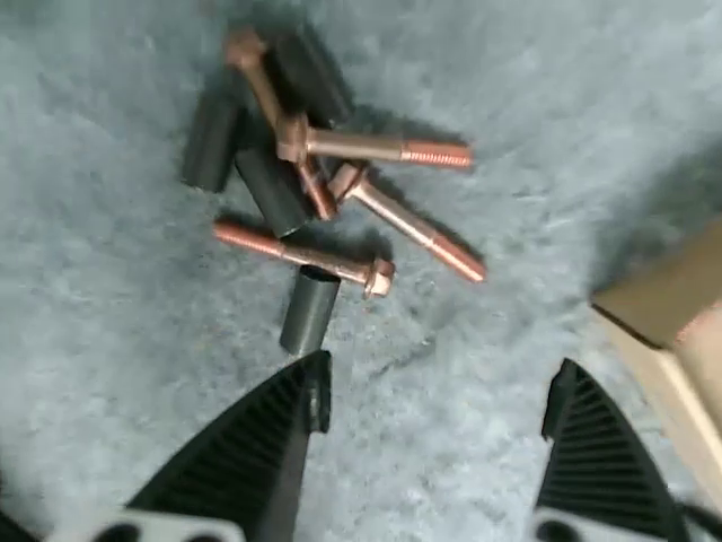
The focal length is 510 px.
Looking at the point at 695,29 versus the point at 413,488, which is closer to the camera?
the point at 695,29

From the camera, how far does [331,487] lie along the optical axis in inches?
9.34

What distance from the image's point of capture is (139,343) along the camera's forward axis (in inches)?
8.59

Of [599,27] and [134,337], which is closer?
[599,27]

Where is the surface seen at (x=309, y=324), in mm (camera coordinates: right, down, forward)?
(-27, 22, 207)

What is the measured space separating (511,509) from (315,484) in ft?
0.305

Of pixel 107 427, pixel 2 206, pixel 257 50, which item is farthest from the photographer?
pixel 107 427

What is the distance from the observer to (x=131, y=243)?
209 mm

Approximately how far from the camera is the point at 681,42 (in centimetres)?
19.7

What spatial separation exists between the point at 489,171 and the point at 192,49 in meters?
0.124

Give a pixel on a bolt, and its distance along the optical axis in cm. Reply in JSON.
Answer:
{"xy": [300, 250], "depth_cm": 20.4}

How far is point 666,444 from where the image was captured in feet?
0.764

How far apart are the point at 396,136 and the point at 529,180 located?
0.187ft

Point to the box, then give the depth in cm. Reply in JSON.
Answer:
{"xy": [666, 305], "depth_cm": 19.1}

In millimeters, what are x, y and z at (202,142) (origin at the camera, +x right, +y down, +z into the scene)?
(-64, -48, 190)

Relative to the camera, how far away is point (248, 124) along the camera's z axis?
0.195 m

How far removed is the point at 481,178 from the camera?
206 mm

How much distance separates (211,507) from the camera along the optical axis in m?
0.079

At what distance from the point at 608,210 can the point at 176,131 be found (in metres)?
0.176
